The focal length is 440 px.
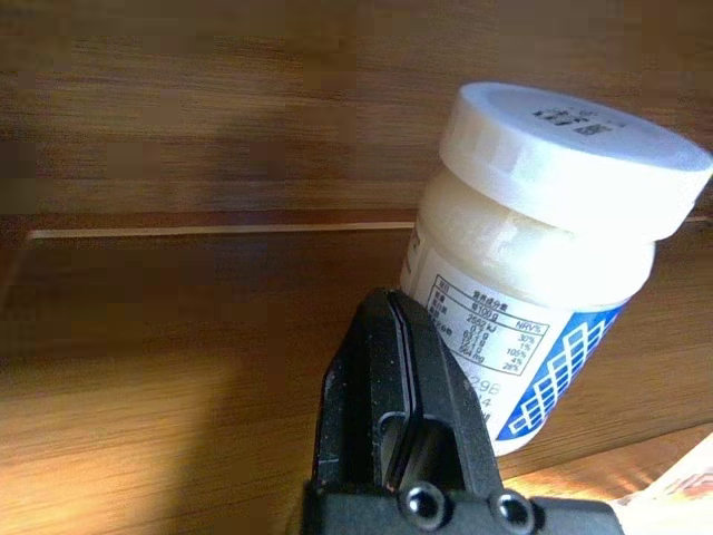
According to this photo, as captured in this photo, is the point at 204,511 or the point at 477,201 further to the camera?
the point at 204,511

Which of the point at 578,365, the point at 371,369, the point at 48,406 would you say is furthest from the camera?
the point at 48,406

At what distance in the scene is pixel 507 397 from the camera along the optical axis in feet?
0.338

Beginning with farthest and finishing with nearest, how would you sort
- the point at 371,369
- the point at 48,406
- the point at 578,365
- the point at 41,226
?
1. the point at 41,226
2. the point at 48,406
3. the point at 578,365
4. the point at 371,369

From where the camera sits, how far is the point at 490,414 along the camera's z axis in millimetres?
105

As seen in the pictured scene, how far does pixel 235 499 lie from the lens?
0.120m

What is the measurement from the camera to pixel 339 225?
0.240 meters

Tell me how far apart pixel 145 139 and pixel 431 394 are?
185 millimetres

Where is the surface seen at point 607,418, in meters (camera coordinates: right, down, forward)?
(0.091, 0.054, 0.157)

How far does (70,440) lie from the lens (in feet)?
0.415

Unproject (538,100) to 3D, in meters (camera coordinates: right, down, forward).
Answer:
(0.040, -0.037, 0.096)

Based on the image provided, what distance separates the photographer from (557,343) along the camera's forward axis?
9.4cm

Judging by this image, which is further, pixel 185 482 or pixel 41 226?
pixel 41 226

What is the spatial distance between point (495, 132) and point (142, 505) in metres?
0.125

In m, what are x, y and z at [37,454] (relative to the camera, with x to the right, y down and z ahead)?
(-0.090, 0.052, 0.122)

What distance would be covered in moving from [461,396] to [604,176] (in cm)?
4.4

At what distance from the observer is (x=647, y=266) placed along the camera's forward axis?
0.095 metres

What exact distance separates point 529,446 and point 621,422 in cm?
4.1

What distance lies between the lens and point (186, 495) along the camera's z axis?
0.119 m

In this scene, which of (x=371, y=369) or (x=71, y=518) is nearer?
(x=371, y=369)

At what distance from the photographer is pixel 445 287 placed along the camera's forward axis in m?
0.096

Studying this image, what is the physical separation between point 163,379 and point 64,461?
0.035m
